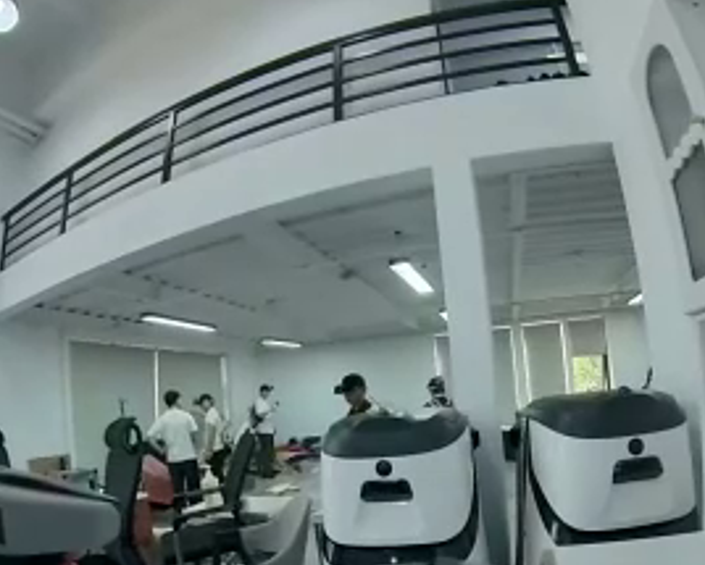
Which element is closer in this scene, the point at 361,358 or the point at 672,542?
the point at 672,542

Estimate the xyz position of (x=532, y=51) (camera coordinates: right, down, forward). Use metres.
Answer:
(1.089, -1.565, 2.315)

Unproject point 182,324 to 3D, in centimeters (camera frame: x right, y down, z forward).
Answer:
(-208.9, 46.2, 482.8)

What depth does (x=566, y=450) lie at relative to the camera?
97.1 cm

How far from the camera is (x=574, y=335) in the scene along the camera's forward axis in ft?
16.55

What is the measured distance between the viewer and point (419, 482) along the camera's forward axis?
1.07m

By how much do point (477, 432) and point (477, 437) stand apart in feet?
0.09

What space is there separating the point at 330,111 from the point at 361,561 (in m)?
2.62

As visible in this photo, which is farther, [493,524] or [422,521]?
[493,524]

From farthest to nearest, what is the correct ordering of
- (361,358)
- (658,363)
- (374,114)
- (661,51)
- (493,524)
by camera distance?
(361,358) > (374,114) > (493,524) > (658,363) > (661,51)

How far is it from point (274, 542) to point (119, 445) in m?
0.92

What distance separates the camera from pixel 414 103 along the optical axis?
2.27 meters

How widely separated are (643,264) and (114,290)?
171.76 inches

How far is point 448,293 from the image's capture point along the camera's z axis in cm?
193.1

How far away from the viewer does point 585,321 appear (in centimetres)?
503.7

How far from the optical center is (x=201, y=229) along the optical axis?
2739 millimetres

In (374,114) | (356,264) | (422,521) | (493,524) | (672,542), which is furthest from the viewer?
(356,264)

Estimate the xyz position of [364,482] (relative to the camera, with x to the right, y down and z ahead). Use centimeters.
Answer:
(2.0, 61.0, 111.8)

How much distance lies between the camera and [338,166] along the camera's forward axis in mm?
2347

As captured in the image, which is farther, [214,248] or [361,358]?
[361,358]

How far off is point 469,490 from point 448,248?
1.23m

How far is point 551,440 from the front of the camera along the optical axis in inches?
41.06

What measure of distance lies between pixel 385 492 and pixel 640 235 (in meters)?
1.54
